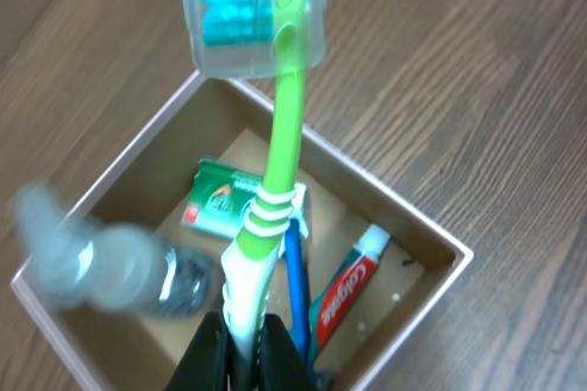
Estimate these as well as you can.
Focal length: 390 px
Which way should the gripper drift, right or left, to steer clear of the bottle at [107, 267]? Right.
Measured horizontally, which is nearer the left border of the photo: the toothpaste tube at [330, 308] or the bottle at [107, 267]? The bottle.
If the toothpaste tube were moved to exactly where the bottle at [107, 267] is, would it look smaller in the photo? No.
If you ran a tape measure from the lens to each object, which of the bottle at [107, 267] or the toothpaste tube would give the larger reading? The toothpaste tube.
